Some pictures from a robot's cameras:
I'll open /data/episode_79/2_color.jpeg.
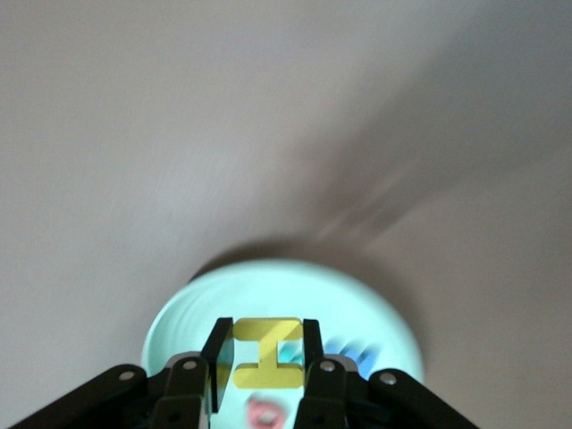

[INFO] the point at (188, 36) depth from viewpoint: 201 mm.
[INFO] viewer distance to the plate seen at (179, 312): 252 mm.
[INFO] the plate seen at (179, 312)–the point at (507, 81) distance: 257 mm.
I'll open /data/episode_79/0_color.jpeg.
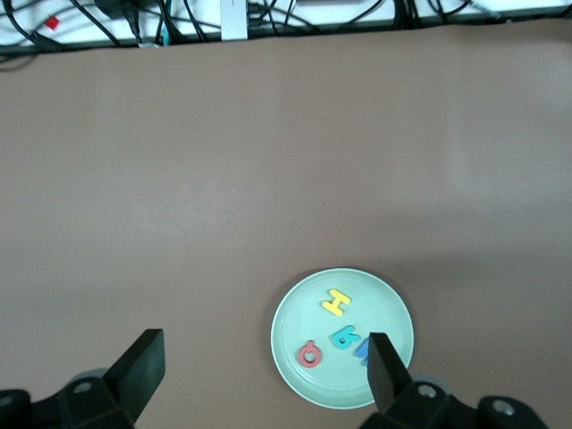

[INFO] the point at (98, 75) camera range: 516 mm.
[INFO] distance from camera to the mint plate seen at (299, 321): 506 mm.
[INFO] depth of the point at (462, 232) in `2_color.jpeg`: 226 mm.
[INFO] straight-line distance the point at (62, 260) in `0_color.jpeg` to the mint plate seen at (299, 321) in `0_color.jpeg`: 369 mm.
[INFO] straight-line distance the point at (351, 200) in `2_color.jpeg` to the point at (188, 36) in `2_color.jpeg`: 139 mm.
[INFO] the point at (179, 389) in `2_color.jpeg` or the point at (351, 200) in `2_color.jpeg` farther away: The point at (351, 200) in `2_color.jpeg`.
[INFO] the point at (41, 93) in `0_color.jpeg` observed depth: 519 mm.
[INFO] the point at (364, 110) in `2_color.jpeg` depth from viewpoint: 206 mm.
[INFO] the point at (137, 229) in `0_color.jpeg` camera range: 516 mm.
